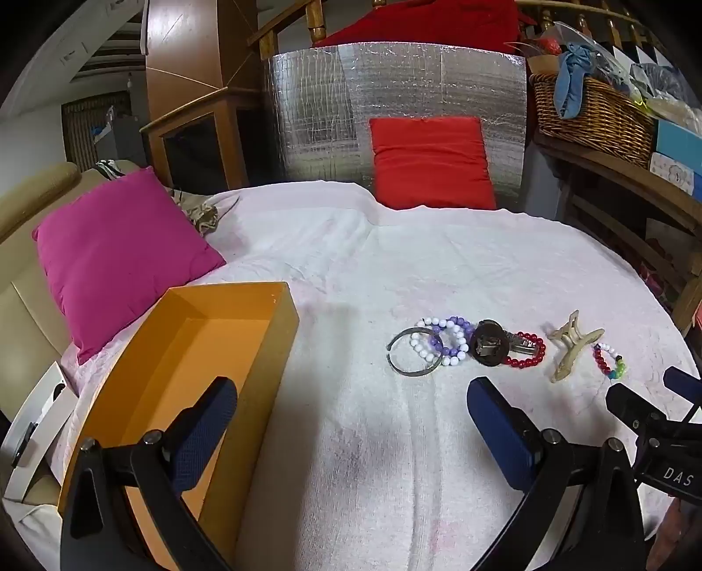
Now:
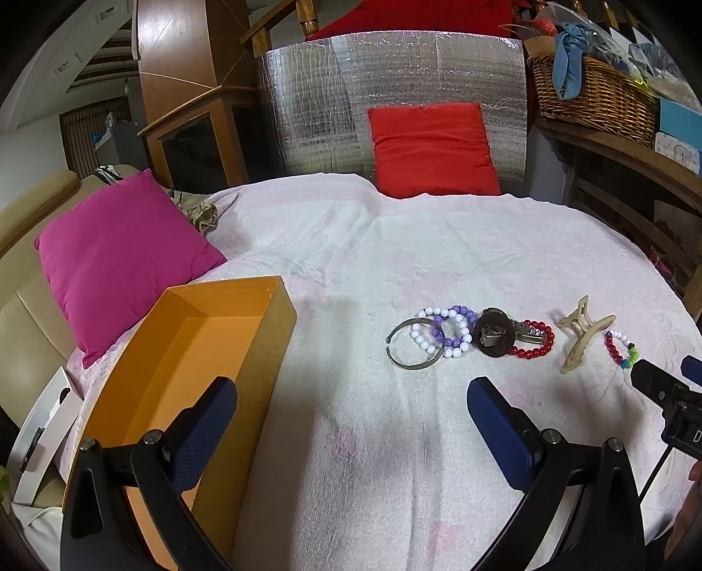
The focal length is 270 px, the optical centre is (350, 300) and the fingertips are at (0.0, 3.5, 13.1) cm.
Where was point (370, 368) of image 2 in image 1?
[371, 373]
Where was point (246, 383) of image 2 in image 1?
[252, 386]
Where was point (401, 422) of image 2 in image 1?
[401, 425]
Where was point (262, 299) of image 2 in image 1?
[267, 304]
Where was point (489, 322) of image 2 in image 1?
[484, 333]
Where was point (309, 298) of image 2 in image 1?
[310, 304]
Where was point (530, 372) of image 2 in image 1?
[522, 380]
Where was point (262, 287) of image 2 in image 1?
[267, 292]
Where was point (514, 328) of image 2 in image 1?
[508, 339]
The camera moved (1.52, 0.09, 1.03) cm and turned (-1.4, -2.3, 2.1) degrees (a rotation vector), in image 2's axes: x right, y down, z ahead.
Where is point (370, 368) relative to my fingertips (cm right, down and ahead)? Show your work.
In image 1: (371, 373)
Lens distortion: small
Without the rotation = (371, 373) rotated by (1.4, 2.3, -2.1) degrees = (384, 365)
Parallax in x = 384 - 370 = 14 px
Pixels from centre = 384 - 350 = 34 px
Depth = (focal length * move right - pixels from centre * move ahead) / parallax = (270 * 1.52 - 34 * 1.03) / 14 = (410.4 - 35.02) / 14 = 375.38 / 14 = 26.8 cm
Right of the camera = (x - centre x) * depth / focal length = (370 - 350) * 26.8 / 270 = 2.0 cm
Down from the camera = (y - centre y) * depth / focal length = (368 - 300) * 26.8 / 270 = 6.7 cm
Offset = (right, down, depth) - fingertips = (2.0, 6.7, 26.8) - (0.0, 3.5, 13.1) = (2.0, 3.2, 13.7) cm
Between the fingers? no
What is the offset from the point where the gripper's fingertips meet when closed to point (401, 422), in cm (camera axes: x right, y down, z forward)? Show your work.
In image 1: (401, 425)
Lens distortion: too large to triangulate
Estimated depth ~ 20.9 cm
Right of the camera ~ 4.3 cm
Down from the camera ~ 10.3 cm
Offset = (right, down, depth) - fingertips = (4.3, 10.3, 20.9) - (0.0, 3.5, 13.1) = (4.3, 6.8, 7.8) cm
Between the fingers? no
